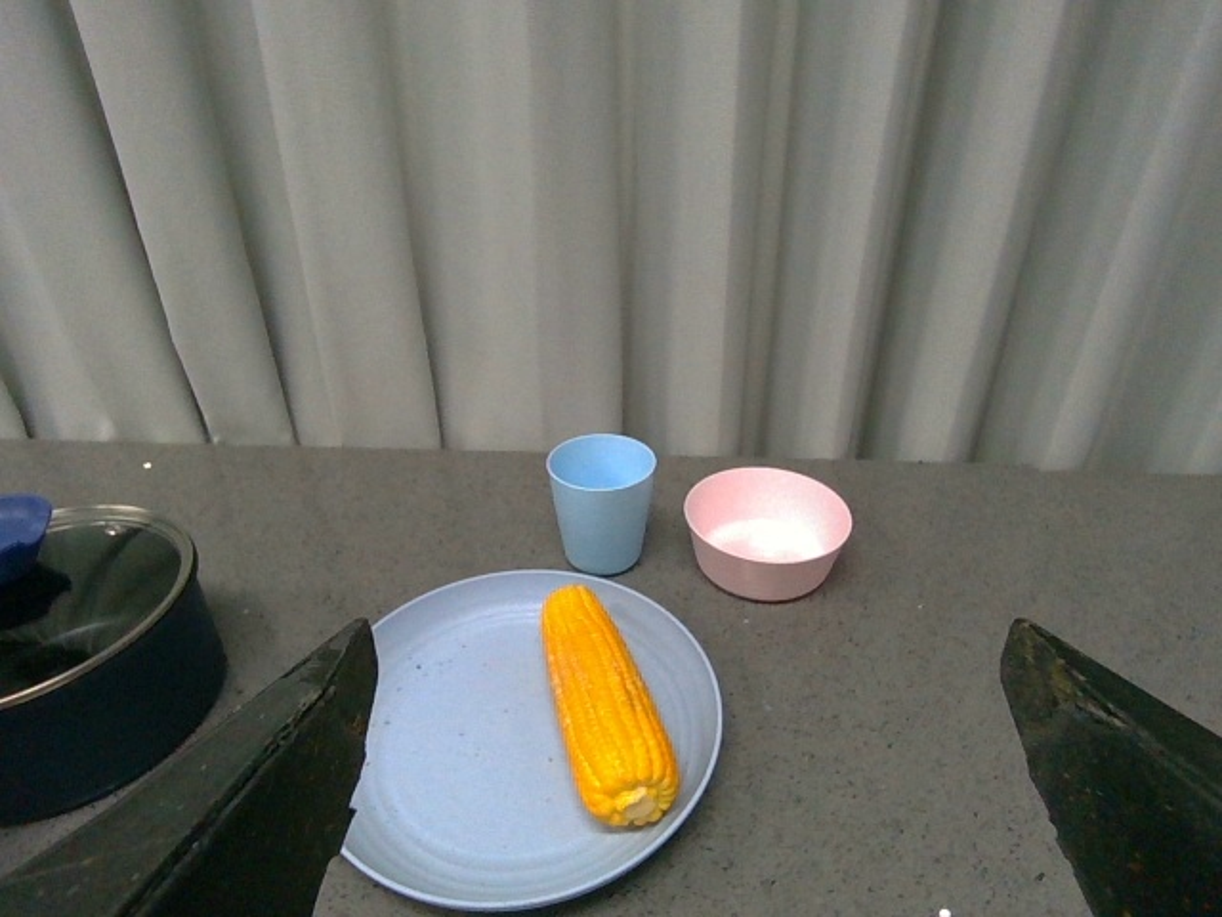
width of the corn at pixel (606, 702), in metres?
about 0.051 metres

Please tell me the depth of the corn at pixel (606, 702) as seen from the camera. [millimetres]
about 391 millimetres

